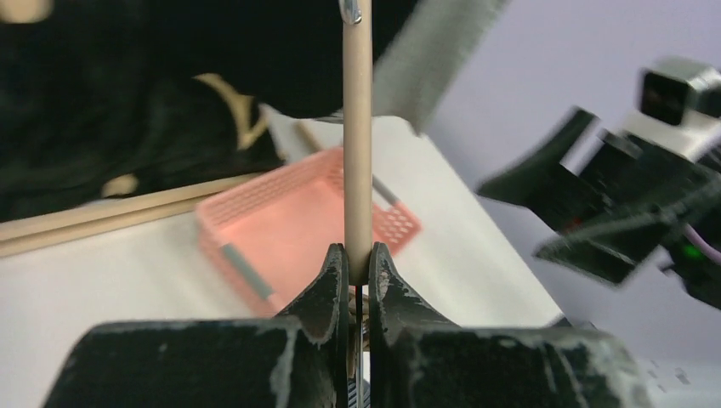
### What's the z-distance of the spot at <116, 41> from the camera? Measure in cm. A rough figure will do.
approx. 39cm

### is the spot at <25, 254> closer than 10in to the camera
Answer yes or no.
no

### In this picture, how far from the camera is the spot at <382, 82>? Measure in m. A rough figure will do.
approx. 0.45m

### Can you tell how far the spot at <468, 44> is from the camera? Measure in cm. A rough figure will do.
approx. 40cm

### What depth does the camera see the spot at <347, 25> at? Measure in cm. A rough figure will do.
approx. 12cm

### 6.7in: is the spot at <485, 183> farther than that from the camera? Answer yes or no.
yes

